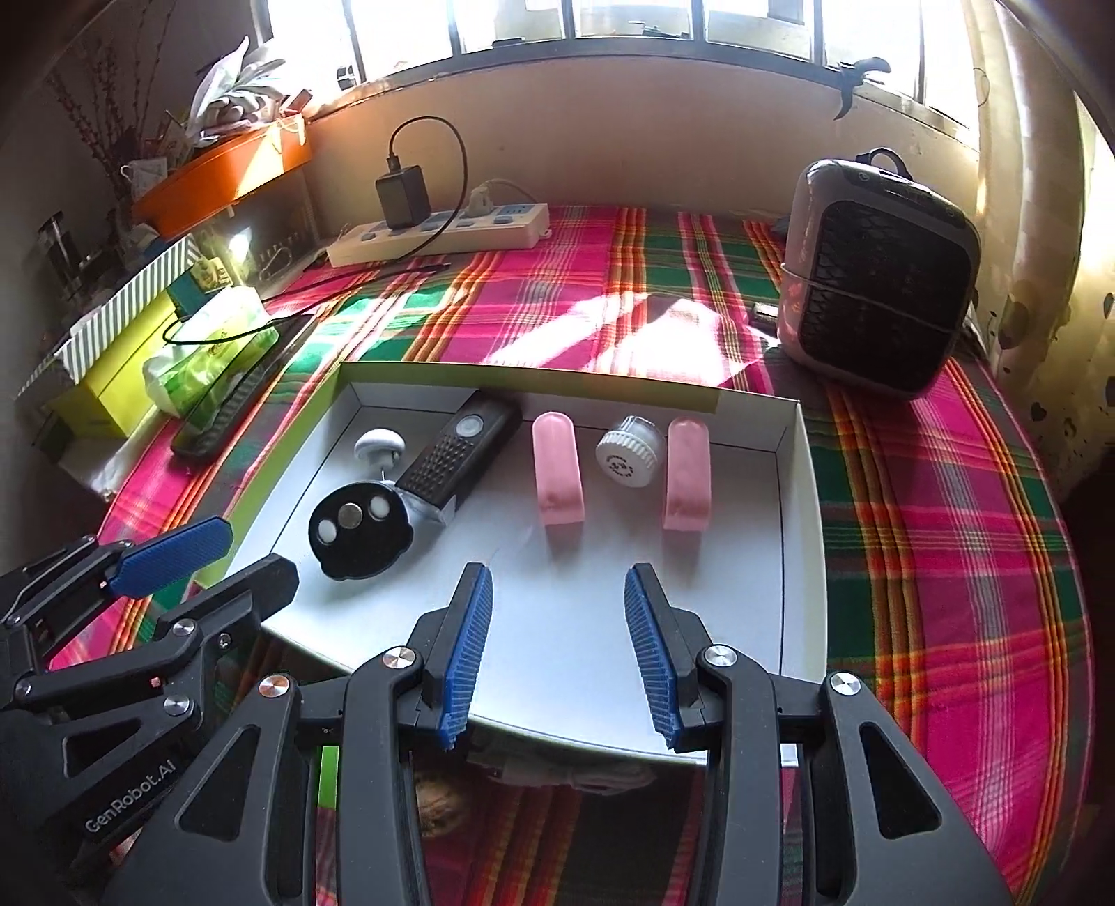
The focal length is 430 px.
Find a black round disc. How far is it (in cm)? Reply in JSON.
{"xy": [359, 530], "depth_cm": 16.6}
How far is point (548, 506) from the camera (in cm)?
16.7
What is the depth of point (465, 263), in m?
0.355
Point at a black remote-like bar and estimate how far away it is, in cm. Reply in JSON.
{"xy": [457, 454], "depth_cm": 18.0}
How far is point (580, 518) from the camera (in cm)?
17.0
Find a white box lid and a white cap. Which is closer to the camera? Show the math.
White box lid: at (802, 530), depth ≈ 14.2 cm
White cap: at (629, 450), depth ≈ 16.8 cm
Depths: 14.2 < 16.8
Closer: white box lid
